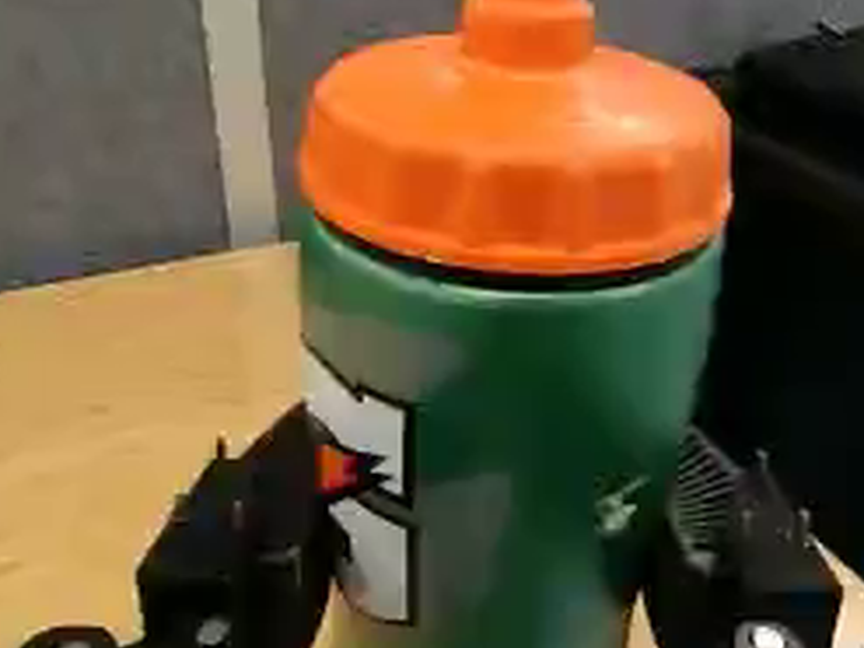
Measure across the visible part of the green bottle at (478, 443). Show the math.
True size ≈ 5.8 cm
Edges: (320, 443), (676, 443)
Size in the image = 676 - 320 = 356 px
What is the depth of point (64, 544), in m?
0.40
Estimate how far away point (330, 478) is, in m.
0.14
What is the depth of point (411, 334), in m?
0.11
